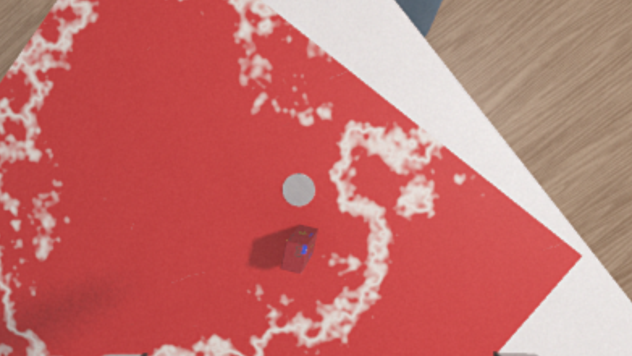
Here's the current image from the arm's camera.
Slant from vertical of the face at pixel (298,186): 90°
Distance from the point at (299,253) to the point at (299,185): 7 centimeters
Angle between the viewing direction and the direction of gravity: 10°
